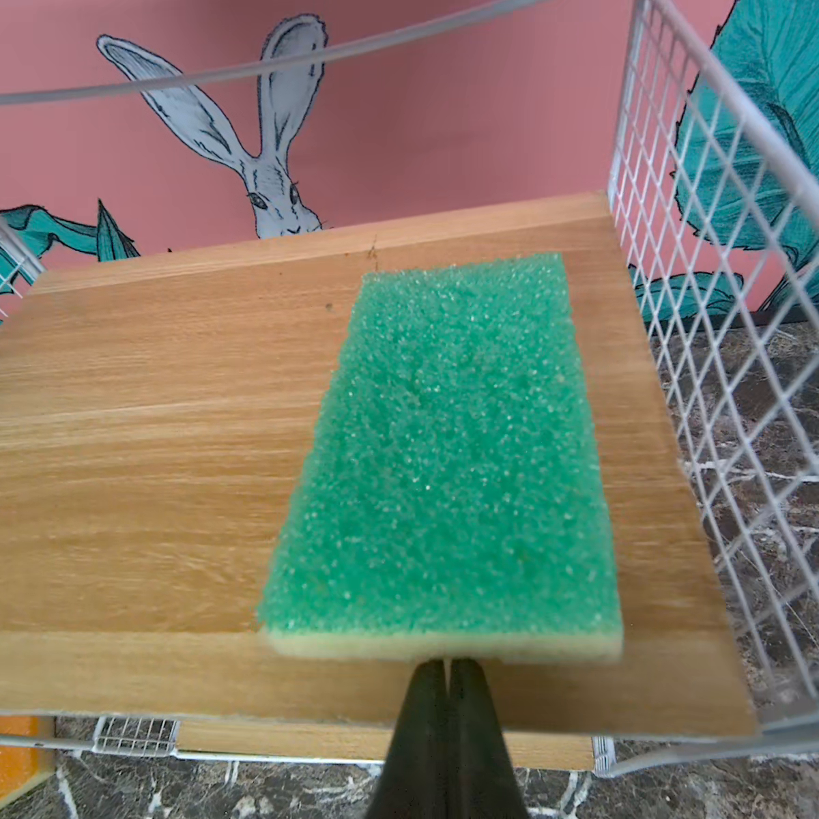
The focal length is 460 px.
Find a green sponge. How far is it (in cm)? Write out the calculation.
Pixel: (452, 455)
Opposite edges: (297, 485), (597, 454)
Apparent size = √((597 − 297)² + (485 − 454)²) = 302 px
Real size ≈ 7.5 cm
Depth = focal length × real size ÷ apparent size = 460 × 7.5 ÷ 302 = 11.4 cm
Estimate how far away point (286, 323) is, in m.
0.189
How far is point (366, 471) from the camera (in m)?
0.115
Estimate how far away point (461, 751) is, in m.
0.069
